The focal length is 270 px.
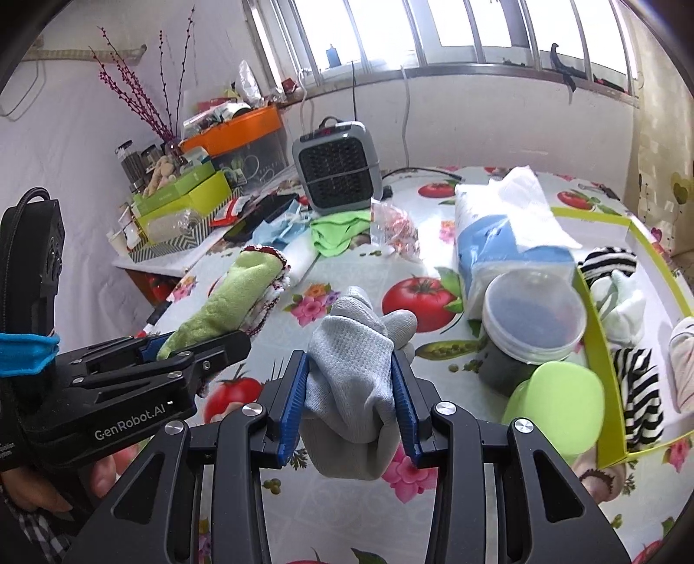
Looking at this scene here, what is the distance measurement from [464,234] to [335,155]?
0.737 ft

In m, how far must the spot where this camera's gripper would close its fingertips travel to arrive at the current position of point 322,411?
0.03

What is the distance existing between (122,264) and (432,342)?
0.95 m

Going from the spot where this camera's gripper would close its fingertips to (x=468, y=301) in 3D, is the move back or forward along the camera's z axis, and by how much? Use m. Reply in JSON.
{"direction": "forward", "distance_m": 0.057}

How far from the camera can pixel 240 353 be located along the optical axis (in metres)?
0.14

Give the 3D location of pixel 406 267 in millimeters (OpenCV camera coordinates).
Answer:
(62, -25, 268)

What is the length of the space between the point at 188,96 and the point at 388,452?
874mm

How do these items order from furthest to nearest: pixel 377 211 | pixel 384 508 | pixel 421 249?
pixel 421 249 → pixel 377 211 → pixel 384 508

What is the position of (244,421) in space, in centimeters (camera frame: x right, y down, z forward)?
(-3.0, 3.9, 7.0)

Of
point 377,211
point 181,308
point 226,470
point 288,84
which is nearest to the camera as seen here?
point 226,470

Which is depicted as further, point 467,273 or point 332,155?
point 332,155

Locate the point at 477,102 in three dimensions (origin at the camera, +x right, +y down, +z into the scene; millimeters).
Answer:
(295, -422, 429)

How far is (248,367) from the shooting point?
22.3 centimetres

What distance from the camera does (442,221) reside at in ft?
1.05

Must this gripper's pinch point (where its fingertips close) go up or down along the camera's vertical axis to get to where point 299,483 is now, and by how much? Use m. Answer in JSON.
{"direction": "down", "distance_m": 0.089}

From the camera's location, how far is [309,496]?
132 mm

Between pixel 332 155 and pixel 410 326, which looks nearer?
pixel 410 326

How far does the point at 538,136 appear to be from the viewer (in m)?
0.41

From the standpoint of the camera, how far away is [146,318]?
0.90m

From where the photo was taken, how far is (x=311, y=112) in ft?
1.99

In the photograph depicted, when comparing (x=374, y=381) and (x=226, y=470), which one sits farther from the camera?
(x=374, y=381)

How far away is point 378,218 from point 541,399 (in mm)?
218

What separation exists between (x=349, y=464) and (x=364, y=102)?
27.61 inches

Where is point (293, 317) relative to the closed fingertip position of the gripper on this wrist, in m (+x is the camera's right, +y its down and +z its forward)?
(-0.051, -0.011, 0.127)

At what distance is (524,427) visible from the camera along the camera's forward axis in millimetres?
61

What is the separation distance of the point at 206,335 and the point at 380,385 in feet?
0.32

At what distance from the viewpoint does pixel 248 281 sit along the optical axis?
0.15m
